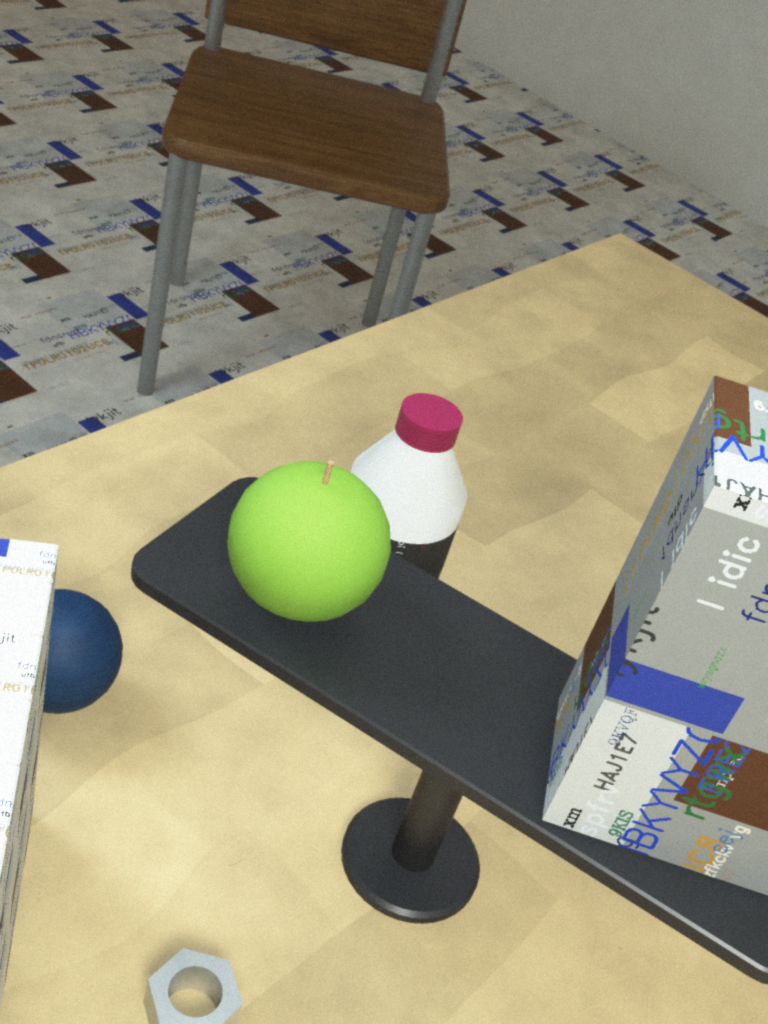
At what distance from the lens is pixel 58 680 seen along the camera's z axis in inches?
21.29

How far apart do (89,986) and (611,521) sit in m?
0.447

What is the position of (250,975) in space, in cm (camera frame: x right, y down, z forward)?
(-5.4, 18.6, 49.8)

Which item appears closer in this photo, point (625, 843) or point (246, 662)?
point (625, 843)

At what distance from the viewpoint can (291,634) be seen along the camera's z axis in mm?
484

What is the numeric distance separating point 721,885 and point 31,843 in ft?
0.917

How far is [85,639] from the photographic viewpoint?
0.545 meters

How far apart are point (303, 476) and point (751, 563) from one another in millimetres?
177

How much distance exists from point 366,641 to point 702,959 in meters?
0.221

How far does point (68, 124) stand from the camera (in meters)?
2.811

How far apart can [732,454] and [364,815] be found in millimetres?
277

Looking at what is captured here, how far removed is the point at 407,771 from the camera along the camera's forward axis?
598mm

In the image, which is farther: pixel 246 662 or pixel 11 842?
pixel 246 662

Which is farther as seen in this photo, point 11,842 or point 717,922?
point 717,922

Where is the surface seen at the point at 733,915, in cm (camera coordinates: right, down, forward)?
(12.1, 14.0, 43.0)

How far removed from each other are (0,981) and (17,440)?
5.180 ft

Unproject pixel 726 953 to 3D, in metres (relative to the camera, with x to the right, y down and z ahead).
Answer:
(0.116, 0.150, 0.421)

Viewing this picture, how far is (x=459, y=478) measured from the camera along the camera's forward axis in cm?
60.2

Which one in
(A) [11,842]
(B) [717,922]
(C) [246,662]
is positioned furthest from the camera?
(C) [246,662]

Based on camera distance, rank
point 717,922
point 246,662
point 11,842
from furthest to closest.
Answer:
point 246,662 → point 717,922 → point 11,842

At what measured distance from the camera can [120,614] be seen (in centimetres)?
63.3

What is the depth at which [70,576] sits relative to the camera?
2.116 feet

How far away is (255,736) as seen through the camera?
0.592 meters
